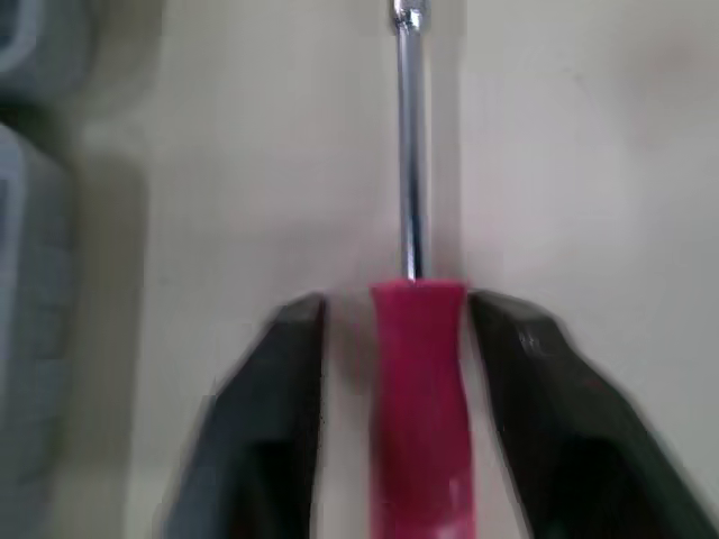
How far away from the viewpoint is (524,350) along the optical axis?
0.07 meters

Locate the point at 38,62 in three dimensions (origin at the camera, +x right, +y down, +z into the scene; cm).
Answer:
(-7.4, -4.9, 10.1)

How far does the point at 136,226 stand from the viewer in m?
0.10

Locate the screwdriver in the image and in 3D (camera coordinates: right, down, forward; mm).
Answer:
(416,383), at (11, 21, 85)

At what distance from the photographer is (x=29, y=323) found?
3.64 inches

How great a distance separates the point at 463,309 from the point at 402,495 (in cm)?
3.9

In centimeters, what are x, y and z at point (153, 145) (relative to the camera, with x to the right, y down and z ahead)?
(-5.0, -3.1, 10.7)

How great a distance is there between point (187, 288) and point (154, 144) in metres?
0.04

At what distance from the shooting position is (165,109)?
4.23 inches

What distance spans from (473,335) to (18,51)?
11.8cm

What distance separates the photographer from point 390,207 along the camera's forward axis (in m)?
0.10

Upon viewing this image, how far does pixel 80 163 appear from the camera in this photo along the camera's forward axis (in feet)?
0.34

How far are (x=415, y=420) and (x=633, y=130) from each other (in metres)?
0.08

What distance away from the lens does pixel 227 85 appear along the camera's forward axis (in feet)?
0.35

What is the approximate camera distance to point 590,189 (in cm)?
10.1
